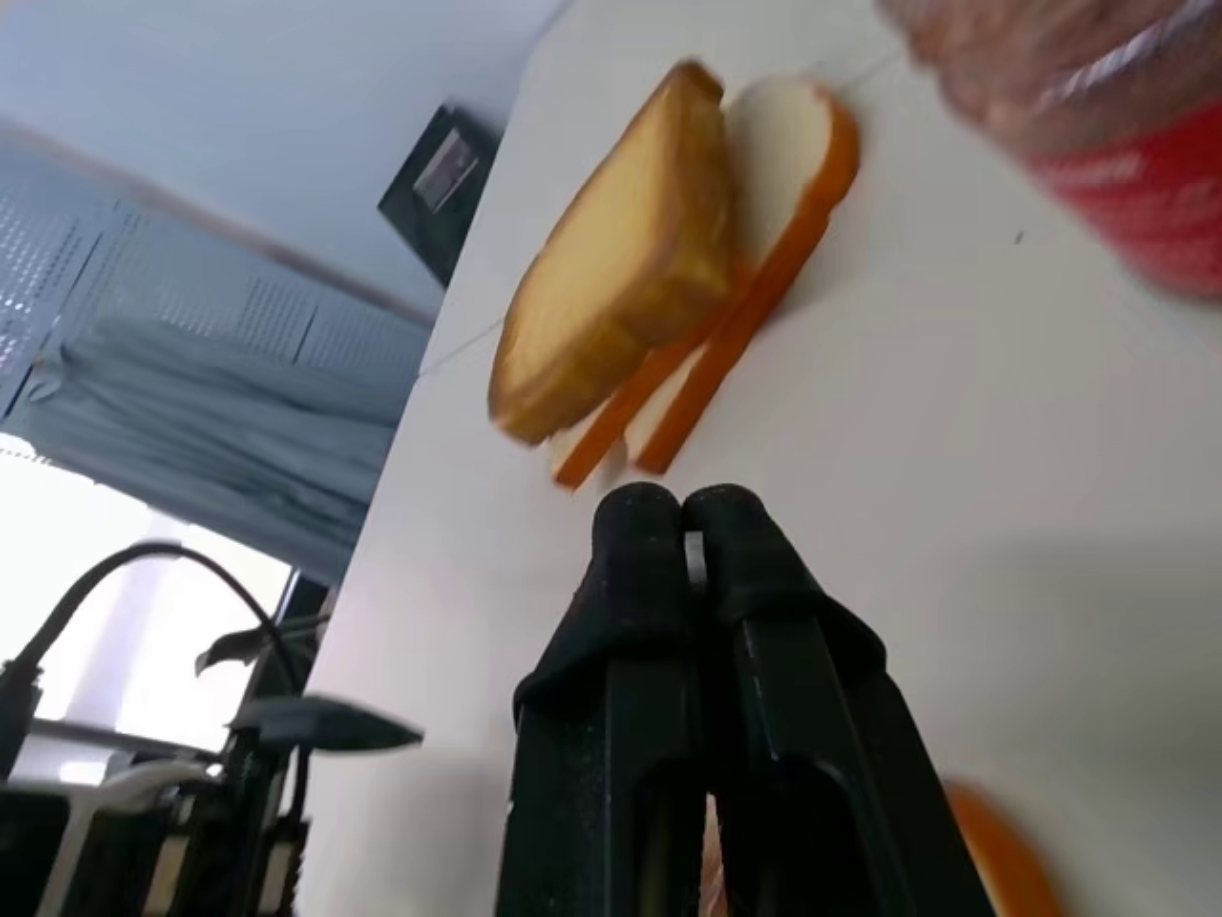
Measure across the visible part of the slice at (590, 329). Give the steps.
Real span: about 13.0 cm
Edge pixels: (513, 434), (727, 146)
Span in the image = sqrt((727 - 513)^2 + (434 - 146)^2) = 359 px
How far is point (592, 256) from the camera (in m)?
0.276
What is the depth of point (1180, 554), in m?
0.122
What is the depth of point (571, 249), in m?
0.301
